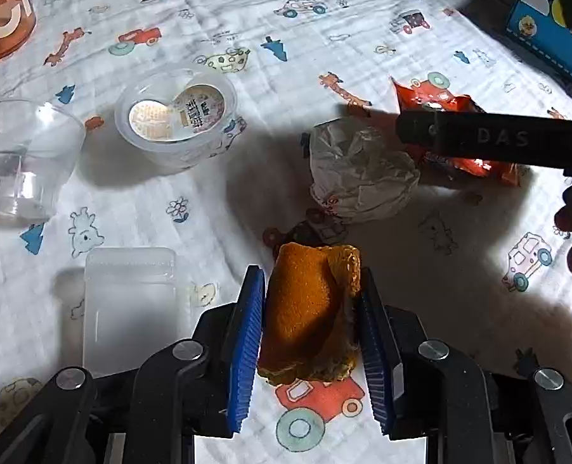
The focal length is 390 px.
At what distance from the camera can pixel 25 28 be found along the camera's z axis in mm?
246

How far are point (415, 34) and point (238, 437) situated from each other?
0.35 meters

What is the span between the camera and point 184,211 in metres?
0.21

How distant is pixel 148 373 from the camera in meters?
0.07

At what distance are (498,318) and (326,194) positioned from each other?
0.12m

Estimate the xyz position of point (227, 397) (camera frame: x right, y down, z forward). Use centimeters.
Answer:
(-1.2, 3.3, 7.2)

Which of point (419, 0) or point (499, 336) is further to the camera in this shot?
point (419, 0)

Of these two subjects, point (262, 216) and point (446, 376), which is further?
point (262, 216)

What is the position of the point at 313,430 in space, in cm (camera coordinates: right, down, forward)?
(1.1, 9.1, 16.1)

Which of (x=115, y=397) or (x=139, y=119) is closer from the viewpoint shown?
(x=115, y=397)

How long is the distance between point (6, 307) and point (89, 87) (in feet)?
0.53

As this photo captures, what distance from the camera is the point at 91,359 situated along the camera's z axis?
14.5 cm

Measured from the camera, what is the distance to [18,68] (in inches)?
9.49

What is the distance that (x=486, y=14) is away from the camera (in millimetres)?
369

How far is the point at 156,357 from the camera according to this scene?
78mm

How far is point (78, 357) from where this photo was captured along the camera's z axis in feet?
0.53

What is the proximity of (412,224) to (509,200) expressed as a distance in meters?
0.08

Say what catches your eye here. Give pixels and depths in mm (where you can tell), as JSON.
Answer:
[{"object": "crumpled paper ball", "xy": [361, 171], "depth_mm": 168}, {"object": "patterned cloth", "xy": [243, 4], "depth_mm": 305}, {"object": "clear cup", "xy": [28, 156]}, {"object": "clear packet", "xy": [129, 301]}, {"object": "pudding cup", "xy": [177, 121], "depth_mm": 208}, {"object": "wrapper", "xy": [440, 105]}]
